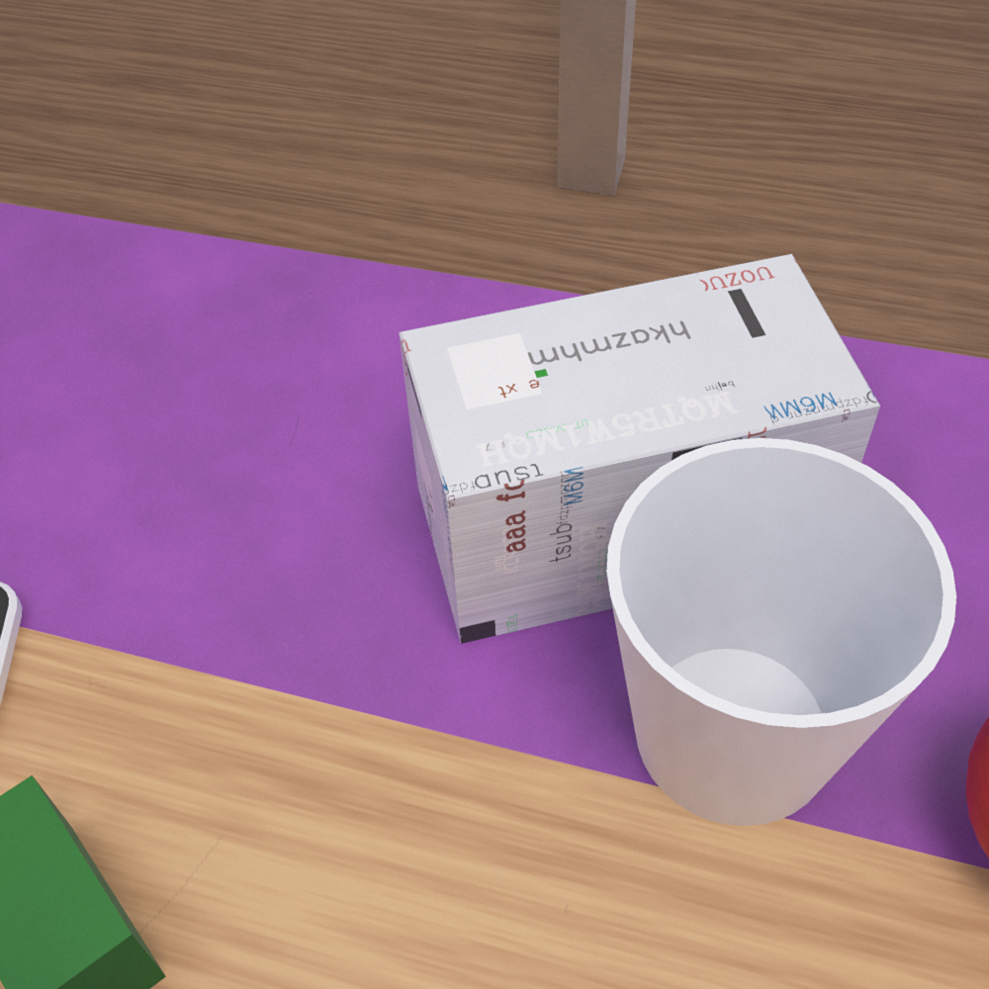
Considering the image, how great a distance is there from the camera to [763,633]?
0.38 meters

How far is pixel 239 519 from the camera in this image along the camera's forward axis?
428 mm

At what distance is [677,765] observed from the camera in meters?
0.33

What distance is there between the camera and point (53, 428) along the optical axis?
1.492 feet

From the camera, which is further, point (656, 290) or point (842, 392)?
point (656, 290)

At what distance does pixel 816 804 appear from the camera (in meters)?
0.36

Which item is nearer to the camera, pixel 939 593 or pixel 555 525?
pixel 939 593

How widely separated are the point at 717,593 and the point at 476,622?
74 millimetres

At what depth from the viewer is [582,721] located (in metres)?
0.38

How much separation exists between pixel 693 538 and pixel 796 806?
8.0cm

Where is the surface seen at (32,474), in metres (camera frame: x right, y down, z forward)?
(-0.163, -0.007, 0.442)

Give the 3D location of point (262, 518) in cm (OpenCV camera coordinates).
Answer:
(-7.9, 0.8, 42.8)

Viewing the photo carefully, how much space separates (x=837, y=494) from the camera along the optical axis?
0.33 m

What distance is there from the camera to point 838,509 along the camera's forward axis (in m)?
0.33

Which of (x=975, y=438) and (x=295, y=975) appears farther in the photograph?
(x=975, y=438)

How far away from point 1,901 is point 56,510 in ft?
0.51

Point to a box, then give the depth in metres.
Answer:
(603, 419), 0.349 metres

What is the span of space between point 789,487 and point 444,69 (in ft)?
5.44
